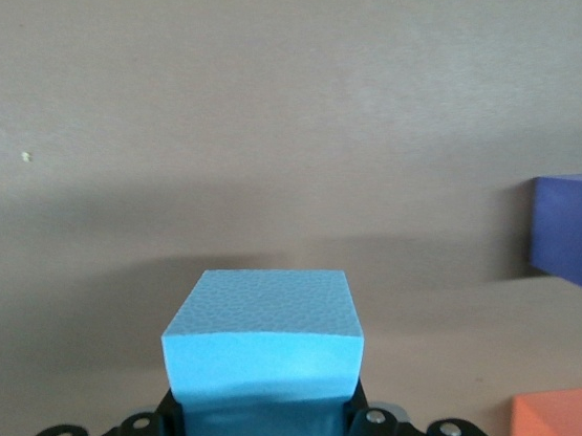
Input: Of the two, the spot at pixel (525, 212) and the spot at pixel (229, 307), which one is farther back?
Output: the spot at pixel (525, 212)
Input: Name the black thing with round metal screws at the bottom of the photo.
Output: It is the robot's gripper.
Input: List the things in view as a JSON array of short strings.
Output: ["light blue block", "dark blue block", "orange block", "black gripper", "grey surface", "small pale speck"]
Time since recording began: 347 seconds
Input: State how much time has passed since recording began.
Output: 347 seconds have passed since recording began.
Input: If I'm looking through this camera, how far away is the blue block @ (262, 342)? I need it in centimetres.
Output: around 11.8cm
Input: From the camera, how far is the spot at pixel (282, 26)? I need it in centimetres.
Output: around 23.8cm
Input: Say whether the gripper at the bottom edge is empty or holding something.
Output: The gripper is holding something.
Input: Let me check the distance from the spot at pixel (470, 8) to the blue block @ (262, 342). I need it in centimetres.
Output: around 23.1cm
